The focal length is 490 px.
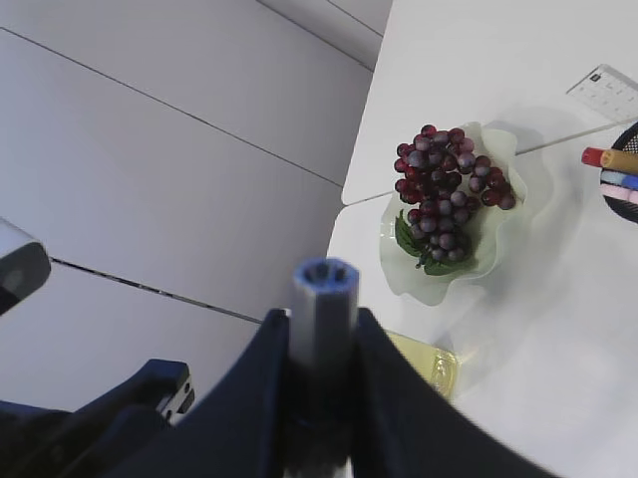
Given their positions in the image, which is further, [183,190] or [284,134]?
[284,134]

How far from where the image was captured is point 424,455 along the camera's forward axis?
0.063m

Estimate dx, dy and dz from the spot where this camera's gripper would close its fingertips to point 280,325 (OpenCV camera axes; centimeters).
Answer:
(-0.8, -0.2, -1.4)

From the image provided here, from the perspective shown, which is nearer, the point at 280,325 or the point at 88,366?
the point at 280,325

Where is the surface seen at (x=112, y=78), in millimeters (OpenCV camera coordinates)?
(-474, -321, 1120)

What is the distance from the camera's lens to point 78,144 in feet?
3.499

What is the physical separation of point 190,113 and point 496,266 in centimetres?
88.9

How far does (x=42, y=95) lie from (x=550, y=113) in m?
0.994

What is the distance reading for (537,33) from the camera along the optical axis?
24.09 inches

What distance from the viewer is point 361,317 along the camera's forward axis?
11.2 cm

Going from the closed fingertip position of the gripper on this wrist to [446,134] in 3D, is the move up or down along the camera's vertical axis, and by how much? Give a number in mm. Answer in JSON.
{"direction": "up", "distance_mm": 123}

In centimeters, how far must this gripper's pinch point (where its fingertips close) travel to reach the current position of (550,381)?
38.7

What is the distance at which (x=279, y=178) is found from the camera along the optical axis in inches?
50.23

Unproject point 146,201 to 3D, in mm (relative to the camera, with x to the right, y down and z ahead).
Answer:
(-396, -40, 1114)

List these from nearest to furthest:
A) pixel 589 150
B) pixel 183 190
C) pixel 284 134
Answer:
pixel 589 150, pixel 183 190, pixel 284 134

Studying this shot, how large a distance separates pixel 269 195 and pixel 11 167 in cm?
56.0

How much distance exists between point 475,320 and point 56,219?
880mm

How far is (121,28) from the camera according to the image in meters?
1.142

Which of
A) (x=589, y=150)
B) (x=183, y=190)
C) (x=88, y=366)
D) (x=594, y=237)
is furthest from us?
(x=183, y=190)

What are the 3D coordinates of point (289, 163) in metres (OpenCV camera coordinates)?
(-0.083, -0.148, 1.299)

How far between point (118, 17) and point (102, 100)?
0.207 metres

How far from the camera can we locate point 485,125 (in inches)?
24.97

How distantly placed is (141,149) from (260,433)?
1145mm

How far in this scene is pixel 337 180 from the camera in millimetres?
1360

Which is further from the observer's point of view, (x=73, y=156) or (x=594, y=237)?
(x=73, y=156)

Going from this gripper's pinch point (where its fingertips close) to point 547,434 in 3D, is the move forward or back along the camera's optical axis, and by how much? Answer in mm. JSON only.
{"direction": "forward", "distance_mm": 294}

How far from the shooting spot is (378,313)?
2.255 feet
